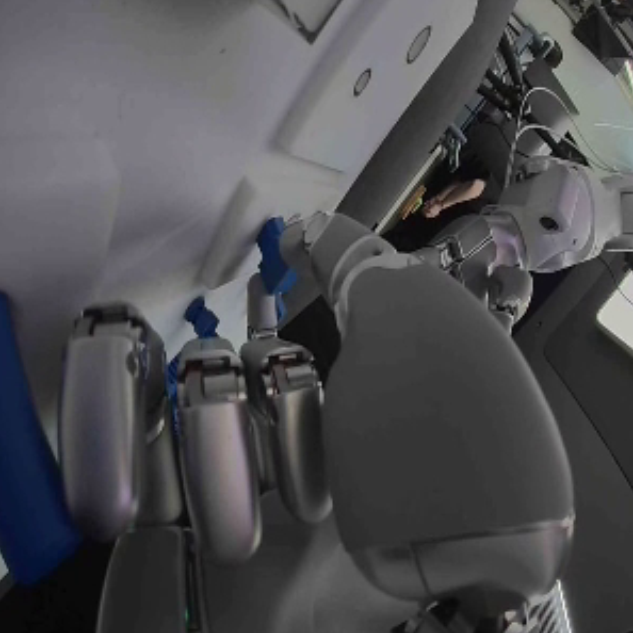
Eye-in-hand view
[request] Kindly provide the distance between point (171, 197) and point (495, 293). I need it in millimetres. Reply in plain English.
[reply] A straight line from point (171, 197) to point (495, 293) would be 289 millimetres long.
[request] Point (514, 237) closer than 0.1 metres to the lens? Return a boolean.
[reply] false
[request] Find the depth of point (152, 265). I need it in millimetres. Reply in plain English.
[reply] Looking through the camera, point (152, 265) is about 93 millimetres away.
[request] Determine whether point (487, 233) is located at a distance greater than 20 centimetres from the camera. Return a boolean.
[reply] true
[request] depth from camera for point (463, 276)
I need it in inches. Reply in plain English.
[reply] The z-distance from the camera to point (463, 276) is 11.3 inches.
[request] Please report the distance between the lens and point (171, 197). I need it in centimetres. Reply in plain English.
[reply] The camera is separated from point (171, 197) by 8.0 centimetres.
